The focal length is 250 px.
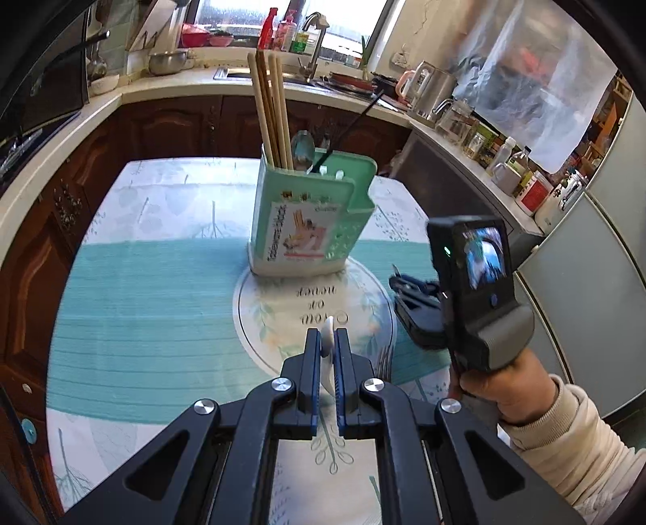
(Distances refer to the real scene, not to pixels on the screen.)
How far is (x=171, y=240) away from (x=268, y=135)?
19.9 cm

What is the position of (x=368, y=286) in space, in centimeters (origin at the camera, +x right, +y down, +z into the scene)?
(6.6, 1.8, 34.3)

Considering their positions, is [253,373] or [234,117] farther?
[234,117]

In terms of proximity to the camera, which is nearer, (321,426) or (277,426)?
(277,426)

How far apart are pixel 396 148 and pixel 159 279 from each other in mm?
1056

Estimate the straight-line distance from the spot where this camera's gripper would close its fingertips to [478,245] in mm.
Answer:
129

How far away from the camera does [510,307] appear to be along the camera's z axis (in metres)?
0.156

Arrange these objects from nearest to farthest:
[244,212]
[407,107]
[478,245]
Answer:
1. [478,245]
2. [244,212]
3. [407,107]

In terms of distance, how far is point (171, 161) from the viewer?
1.320ft

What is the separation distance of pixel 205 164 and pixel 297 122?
0.495 meters

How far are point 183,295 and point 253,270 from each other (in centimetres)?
9.2

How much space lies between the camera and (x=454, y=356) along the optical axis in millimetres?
176

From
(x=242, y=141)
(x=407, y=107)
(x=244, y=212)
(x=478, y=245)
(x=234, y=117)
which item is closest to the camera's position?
(x=478, y=245)

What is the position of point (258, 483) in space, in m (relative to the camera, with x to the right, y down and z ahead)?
(-0.014, 0.045, 0.038)

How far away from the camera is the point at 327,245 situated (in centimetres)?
28.3

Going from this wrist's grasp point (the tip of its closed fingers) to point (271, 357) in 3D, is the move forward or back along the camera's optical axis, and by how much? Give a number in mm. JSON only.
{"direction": "forward", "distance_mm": 113}

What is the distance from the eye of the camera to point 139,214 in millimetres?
299

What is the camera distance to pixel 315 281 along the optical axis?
0.322m

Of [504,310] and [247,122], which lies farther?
[247,122]

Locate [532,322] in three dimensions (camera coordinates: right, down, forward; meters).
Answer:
(0.167, 0.038, 0.141)

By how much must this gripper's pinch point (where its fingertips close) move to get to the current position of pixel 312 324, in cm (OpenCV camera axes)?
(-1.1, 2.3, 15.1)

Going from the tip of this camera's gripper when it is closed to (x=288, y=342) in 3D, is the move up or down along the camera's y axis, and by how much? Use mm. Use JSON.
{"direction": "down", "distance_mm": 39}

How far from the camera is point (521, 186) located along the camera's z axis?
646mm

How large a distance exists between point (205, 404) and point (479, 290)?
177 mm

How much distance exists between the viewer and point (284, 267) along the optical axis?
298 millimetres

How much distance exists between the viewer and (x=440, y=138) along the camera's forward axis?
837 millimetres

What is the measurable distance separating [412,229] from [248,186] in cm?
32.9
